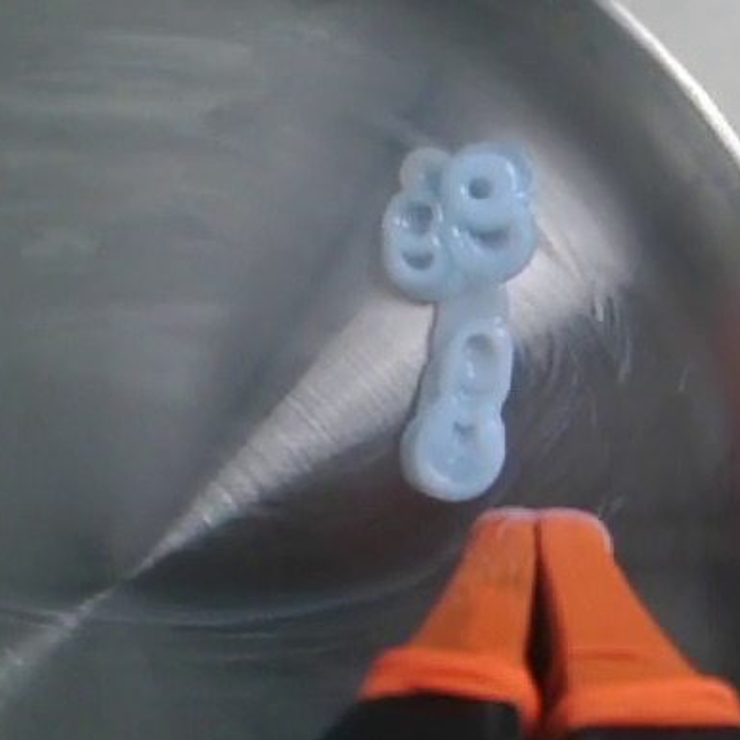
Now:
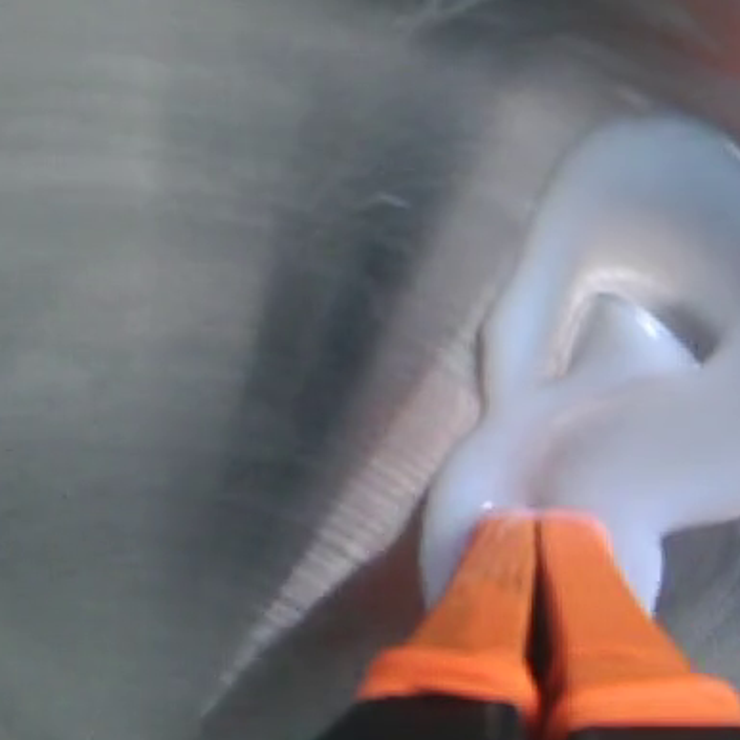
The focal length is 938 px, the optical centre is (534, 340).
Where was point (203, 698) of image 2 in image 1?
[170, 486]
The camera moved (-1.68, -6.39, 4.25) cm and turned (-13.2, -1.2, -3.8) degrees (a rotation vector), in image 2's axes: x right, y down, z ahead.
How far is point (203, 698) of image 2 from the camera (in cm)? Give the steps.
Same point in image 1: (170, 486)
Lens distortion: small
Corrected for the turn = (170, 486) rotated by (13.2, 1.2, 3.8) degrees = (193, 245)
Disparity in y = 245 - 698 = -453 px
Pixels from centre = 245 - 340 = -95 px
Depth = (focal length * move down - pixels from centre * move ahead) / disparity = (938 * (-6.39) - (-95) * 4.25) / (-453) = (-5993.82 - (-403.75)) / (-453) = -5590.07 / (-453) = 12.3 cm
